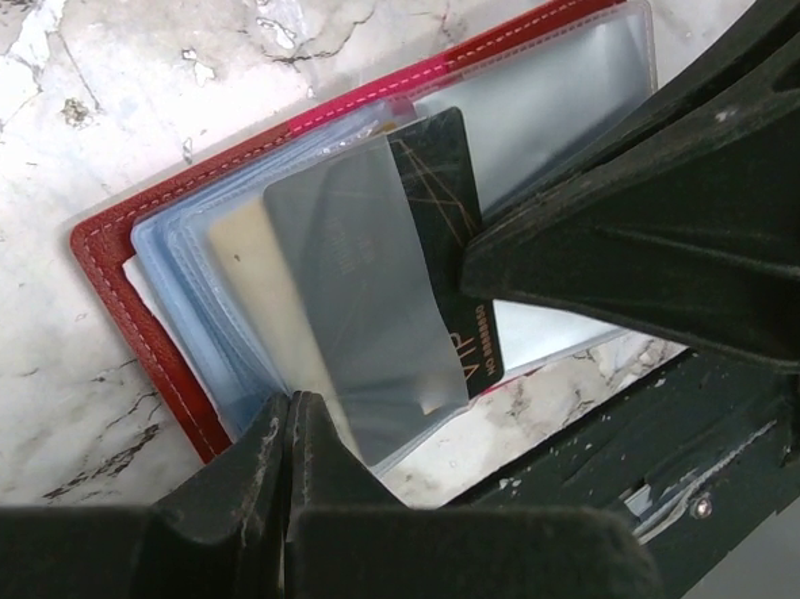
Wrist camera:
What advance is still needed to bring the fingertips level with the card holder located at (x=100, y=237)? In inches, please.
Answer: Roughly 0.8 inches
Operator question: is the card holder located at (x=100, y=237) to the gripper's left in this view? Yes or no?
Answer: Yes
Distance the end effector must still advance to come level with the black card located at (x=427, y=145)? In inches, please.
Answer: Roughly 1.9 inches
For alignment with the black card located at (x=427, y=145), what lateral step should the arm take? In inches, please.
Answer: Right by 1.3 inches
